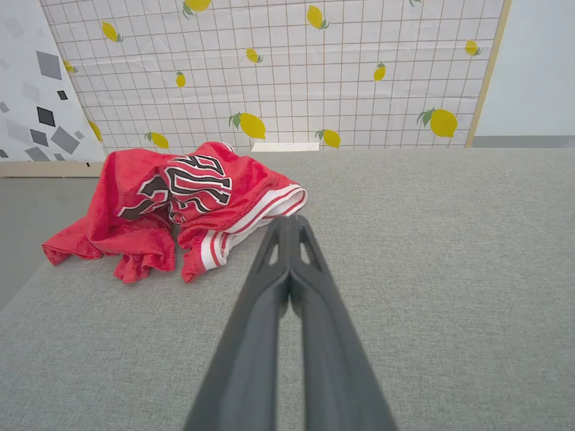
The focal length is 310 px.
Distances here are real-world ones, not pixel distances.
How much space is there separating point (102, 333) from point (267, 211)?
0.18m

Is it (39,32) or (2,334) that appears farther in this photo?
(39,32)

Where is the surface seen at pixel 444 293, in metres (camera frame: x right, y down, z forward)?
(0.131, 0.064, 0.258)

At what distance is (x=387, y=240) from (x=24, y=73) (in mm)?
1232

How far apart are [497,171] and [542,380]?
27.8 centimetres

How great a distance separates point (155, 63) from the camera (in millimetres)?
877

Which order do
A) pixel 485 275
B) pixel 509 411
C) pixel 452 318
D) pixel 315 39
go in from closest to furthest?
pixel 509 411 < pixel 452 318 < pixel 485 275 < pixel 315 39

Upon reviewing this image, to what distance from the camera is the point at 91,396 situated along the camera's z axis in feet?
0.72

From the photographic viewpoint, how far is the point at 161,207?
0.32 meters

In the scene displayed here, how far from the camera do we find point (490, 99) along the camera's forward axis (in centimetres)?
101.4

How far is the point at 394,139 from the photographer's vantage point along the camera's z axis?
3.176 ft

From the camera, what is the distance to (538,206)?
0.34 metres

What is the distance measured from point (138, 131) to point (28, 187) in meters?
0.58

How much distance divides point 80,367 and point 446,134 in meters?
1.03

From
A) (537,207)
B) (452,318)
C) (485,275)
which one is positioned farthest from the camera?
(537,207)

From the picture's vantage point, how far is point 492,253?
286mm

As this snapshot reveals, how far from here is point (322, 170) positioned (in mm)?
427

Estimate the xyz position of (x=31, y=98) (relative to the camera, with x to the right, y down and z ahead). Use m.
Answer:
(-0.873, -0.399, 0.975)

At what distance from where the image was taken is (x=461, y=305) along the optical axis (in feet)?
0.81

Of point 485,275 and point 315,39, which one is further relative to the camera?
point 315,39

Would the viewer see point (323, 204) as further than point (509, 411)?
Yes

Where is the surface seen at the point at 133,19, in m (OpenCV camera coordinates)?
(-0.428, -0.549, 0.804)

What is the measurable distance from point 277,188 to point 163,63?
2.535 ft
